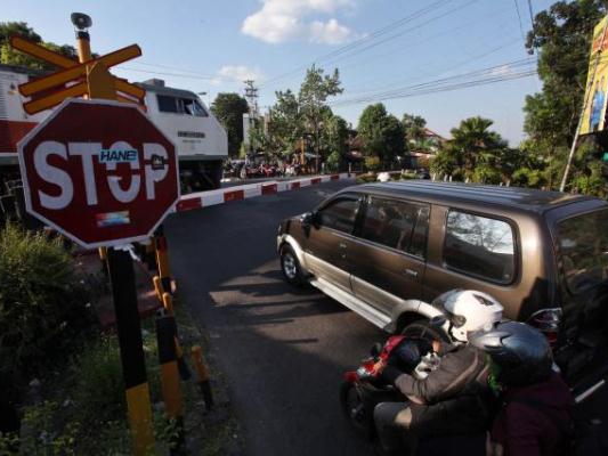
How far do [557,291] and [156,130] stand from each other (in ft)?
9.01

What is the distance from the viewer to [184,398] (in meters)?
3.12

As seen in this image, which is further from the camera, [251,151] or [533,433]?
[251,151]

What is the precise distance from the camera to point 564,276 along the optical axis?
2613 millimetres

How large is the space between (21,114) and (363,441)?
954 centimetres

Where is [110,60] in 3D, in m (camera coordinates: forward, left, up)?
(1.82, 0.98, 0.85)

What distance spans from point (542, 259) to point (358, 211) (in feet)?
6.56

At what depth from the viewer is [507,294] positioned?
8.90 ft

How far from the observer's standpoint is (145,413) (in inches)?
76.4

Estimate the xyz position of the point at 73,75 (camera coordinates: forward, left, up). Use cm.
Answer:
(193, 124, 82)

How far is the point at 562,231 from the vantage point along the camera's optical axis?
107 inches

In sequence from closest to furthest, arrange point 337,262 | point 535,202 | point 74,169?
point 74,169 < point 535,202 < point 337,262

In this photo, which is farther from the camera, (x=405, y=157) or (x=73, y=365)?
(x=405, y=157)

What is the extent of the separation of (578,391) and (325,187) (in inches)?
572

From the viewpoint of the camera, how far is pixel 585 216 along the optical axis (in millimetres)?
2922

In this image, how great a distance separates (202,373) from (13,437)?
1360 mm

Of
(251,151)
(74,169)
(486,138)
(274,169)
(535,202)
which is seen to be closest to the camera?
(74,169)

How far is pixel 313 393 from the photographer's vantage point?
330cm

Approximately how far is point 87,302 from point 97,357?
1257mm

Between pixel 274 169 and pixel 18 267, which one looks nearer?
pixel 18 267

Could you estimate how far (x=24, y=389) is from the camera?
3168 millimetres

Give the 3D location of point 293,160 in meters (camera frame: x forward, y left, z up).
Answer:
(32.96, 0.94, 6.17)

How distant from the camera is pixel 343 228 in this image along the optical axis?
4.45 m
